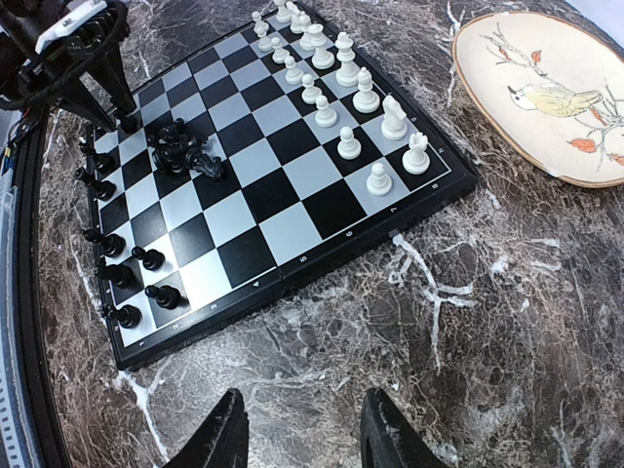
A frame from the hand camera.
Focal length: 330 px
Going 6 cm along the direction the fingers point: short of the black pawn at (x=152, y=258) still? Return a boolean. true
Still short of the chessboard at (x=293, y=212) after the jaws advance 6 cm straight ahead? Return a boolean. true
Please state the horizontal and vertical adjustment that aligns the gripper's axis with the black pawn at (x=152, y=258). left by 10.7 cm, then down by 2.3 cm
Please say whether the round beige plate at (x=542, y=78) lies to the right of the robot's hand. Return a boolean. true
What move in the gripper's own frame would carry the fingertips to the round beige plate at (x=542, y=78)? right by 20.6 cm, then up by 11.6 cm, then forward by 19.2 cm
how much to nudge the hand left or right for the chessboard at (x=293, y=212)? left by 0.7 cm
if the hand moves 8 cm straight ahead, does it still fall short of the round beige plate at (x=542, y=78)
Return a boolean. true
